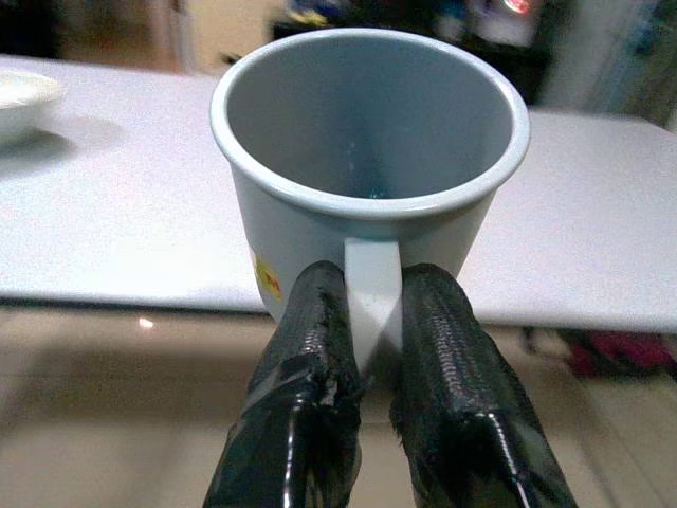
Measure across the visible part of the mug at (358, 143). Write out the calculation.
True span ≈ 9.4 cm
Endpoints: (263, 300), (424, 37)
Apparent span = √((424 − 263)² + (300 − 37)²) = 308 px
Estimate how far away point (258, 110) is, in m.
0.12
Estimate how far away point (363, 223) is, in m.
0.08
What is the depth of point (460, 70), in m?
0.12
